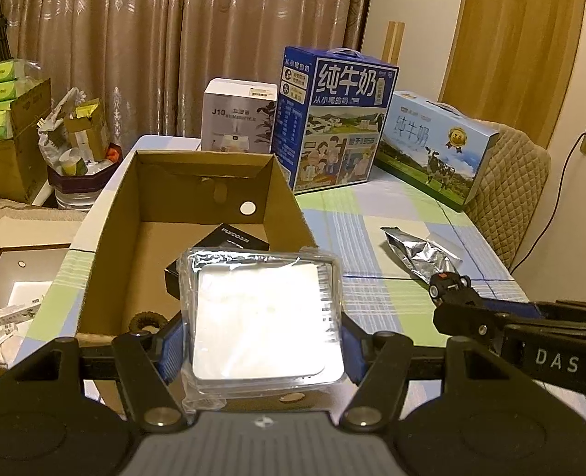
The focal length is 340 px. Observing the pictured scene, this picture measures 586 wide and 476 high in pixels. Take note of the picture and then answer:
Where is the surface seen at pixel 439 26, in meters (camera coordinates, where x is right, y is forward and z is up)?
(0.431, 0.783, 0.594)

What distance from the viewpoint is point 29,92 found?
0.874 m

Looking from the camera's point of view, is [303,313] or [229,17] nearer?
[303,313]

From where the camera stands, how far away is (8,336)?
51.4 cm

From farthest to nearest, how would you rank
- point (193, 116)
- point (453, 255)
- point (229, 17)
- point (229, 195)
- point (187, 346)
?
point (193, 116) > point (229, 17) > point (453, 255) > point (229, 195) > point (187, 346)

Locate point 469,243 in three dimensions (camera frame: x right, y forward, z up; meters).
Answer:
(0.374, 0.661, -0.012)

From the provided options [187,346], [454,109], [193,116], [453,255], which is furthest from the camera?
[193,116]

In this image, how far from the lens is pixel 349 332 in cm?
12.4

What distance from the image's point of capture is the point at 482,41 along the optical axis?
2.357 ft

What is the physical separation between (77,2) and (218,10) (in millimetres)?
718

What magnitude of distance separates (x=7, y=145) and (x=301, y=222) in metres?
1.059

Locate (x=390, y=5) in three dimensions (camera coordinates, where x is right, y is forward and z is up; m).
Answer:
(0.400, 1.083, 0.899)

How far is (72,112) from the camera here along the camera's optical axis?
990 mm

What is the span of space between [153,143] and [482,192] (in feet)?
3.043

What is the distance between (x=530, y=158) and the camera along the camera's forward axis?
892mm

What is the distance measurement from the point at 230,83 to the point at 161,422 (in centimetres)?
66.2

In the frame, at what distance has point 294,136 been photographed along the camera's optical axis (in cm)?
61.2

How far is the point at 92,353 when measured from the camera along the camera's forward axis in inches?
3.22

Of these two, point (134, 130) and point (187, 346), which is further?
point (134, 130)

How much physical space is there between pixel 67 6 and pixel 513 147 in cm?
197.5

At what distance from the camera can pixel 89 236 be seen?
18.72 inches

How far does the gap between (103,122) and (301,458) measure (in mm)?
1328
